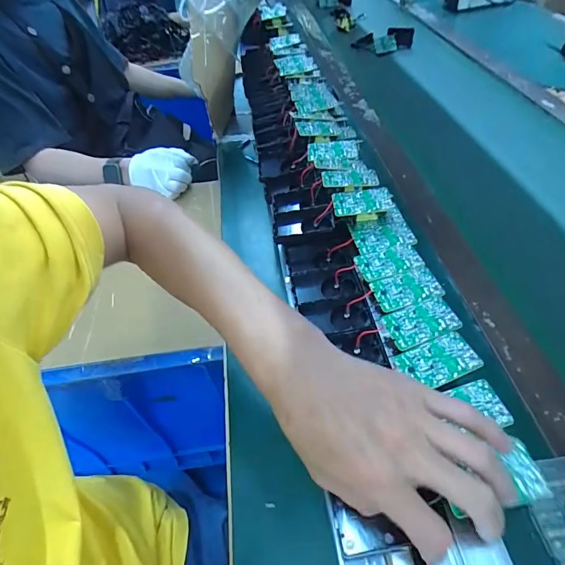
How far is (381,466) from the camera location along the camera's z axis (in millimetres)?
216

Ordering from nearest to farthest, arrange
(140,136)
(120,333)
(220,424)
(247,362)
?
(247,362), (120,333), (220,424), (140,136)

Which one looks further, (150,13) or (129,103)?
(150,13)

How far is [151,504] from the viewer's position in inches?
17.92

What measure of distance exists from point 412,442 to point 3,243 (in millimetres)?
282

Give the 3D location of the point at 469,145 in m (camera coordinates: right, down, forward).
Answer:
(0.396, -0.291, 0.822)

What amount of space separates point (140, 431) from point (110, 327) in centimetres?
18.2

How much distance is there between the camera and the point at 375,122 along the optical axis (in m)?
0.801

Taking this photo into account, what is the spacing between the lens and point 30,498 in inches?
10.91

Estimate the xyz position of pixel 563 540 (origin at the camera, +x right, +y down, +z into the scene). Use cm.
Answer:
(21.6, 19.8, 29.8)

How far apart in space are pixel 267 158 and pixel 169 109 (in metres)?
0.772

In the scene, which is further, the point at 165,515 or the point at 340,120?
the point at 340,120

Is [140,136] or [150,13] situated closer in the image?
[140,136]

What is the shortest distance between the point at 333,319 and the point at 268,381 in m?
0.150

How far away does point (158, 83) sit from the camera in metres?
1.090

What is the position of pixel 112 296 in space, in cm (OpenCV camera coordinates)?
(-24.6, 2.0, 56.2)

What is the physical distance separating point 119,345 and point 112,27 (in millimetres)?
1153

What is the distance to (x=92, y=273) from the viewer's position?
302 millimetres

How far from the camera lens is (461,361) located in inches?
12.58

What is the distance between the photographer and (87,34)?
94.1cm

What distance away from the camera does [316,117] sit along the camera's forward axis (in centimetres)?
58.2

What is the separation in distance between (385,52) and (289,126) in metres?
0.612

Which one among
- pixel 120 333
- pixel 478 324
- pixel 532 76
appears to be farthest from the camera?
pixel 532 76
